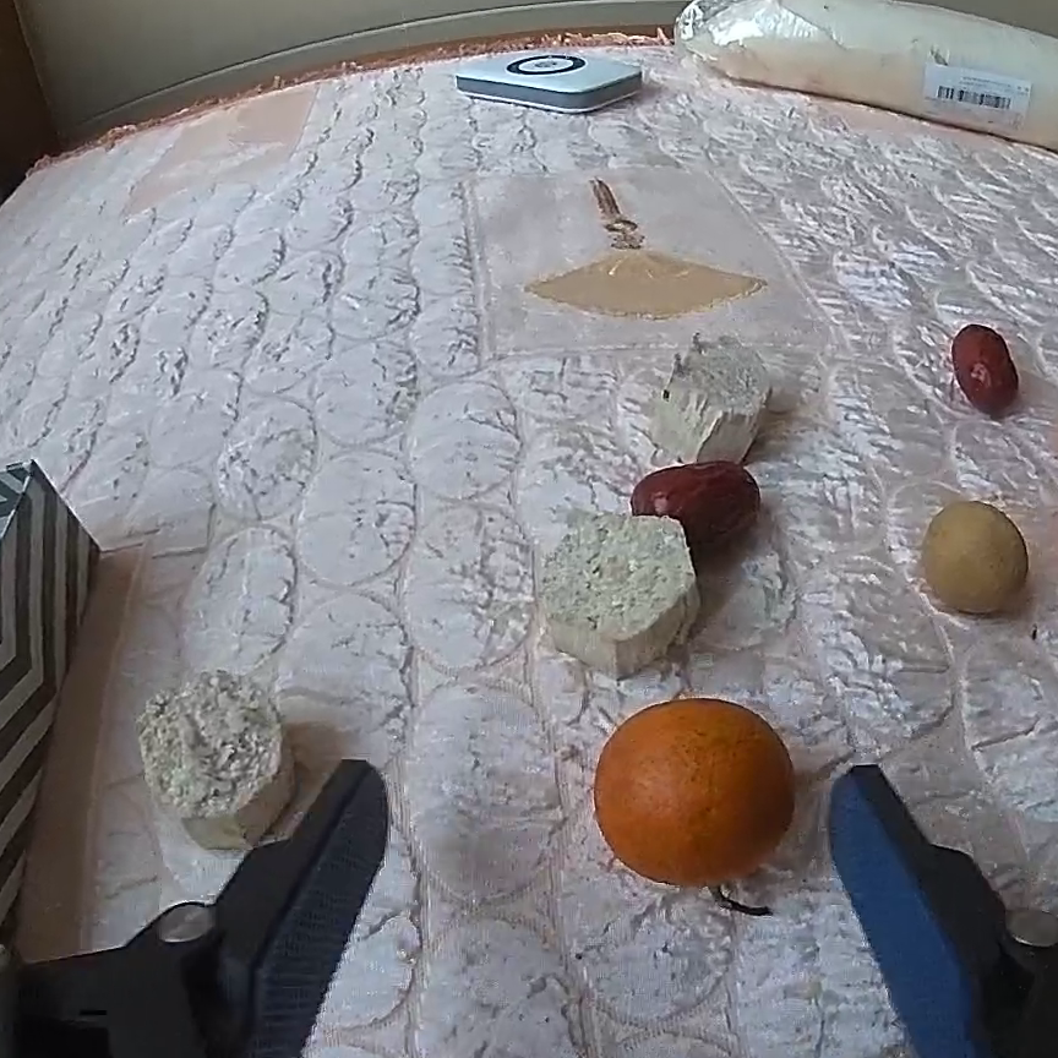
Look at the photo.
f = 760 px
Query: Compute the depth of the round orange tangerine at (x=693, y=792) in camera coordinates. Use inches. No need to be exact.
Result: 4 inches
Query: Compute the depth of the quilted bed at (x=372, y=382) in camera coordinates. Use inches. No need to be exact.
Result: 8 inches
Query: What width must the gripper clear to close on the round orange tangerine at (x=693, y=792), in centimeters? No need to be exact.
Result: 3 centimeters
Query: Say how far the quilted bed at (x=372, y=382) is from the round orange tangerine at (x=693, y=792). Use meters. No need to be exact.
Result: 0.15 meters
